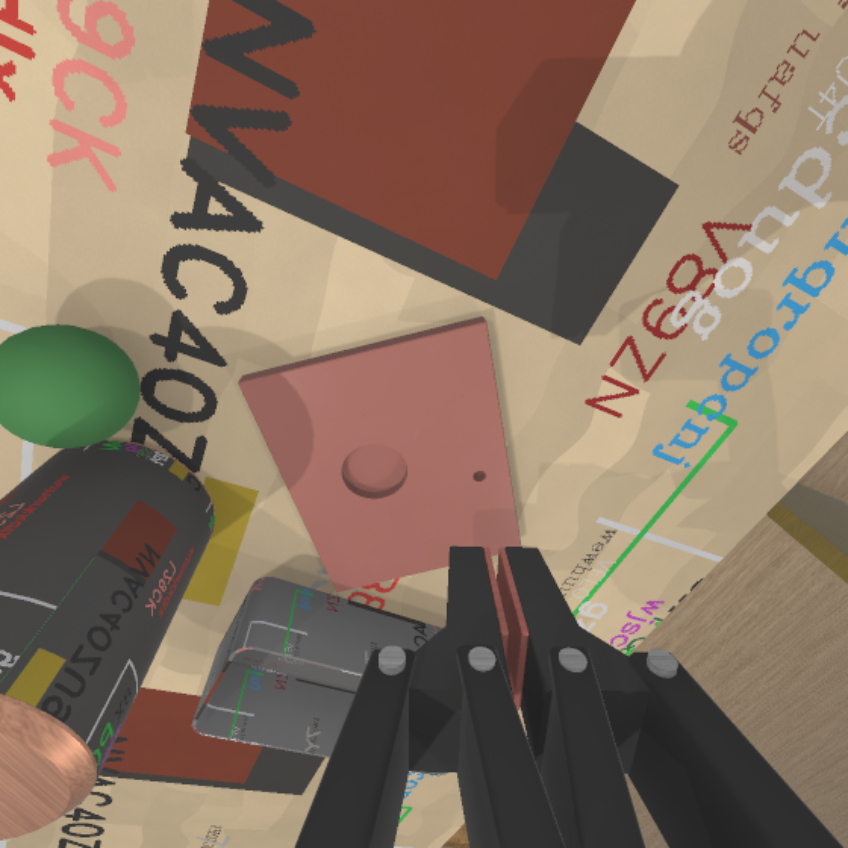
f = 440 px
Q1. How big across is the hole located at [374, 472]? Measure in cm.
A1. 3.0

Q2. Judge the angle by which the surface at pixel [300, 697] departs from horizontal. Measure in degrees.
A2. 90

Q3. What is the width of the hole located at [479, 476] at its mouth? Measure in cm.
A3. 0.6

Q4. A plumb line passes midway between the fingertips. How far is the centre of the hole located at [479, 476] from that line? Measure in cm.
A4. 3.6

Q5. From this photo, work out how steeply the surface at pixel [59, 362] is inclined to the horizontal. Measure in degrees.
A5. 53

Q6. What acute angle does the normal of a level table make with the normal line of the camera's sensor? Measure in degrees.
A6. 29

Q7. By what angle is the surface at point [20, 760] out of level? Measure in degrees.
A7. 0

